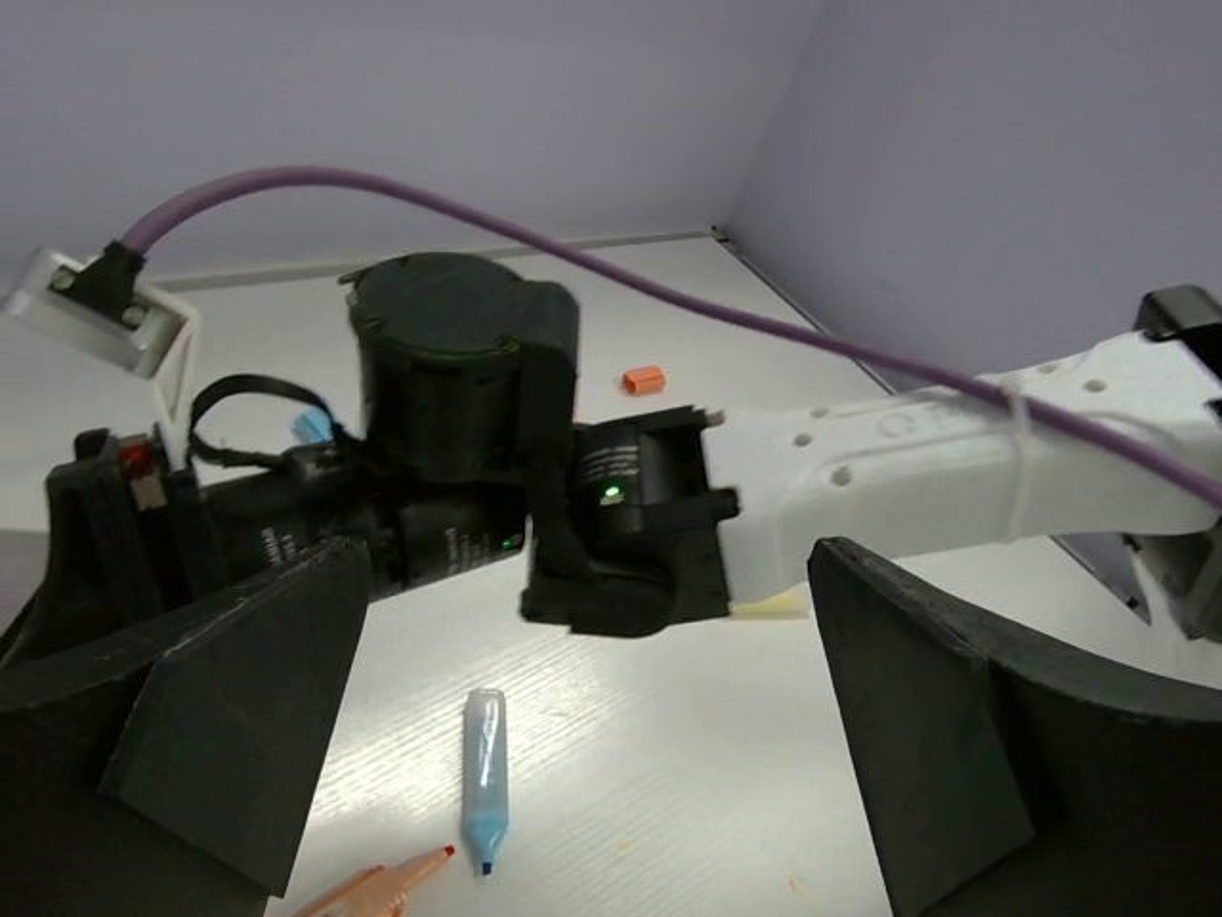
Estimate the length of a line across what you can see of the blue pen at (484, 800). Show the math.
Real size ≈ 10.1 cm
Endpoints: (484, 690), (484, 874)
Size in pixels = 874 − 690 = 184 px
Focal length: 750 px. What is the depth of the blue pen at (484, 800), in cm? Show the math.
Distance = focal length × real size / size in pixels = 750 × 10.1 / 184 = 41.2 cm
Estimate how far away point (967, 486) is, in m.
0.25
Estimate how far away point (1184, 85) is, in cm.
64.9
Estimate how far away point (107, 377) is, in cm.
53.2
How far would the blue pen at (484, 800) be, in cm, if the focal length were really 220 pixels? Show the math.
Distance = focal length × real size / size in pixels = 220 × 10.1 / 184 = 12.1 cm
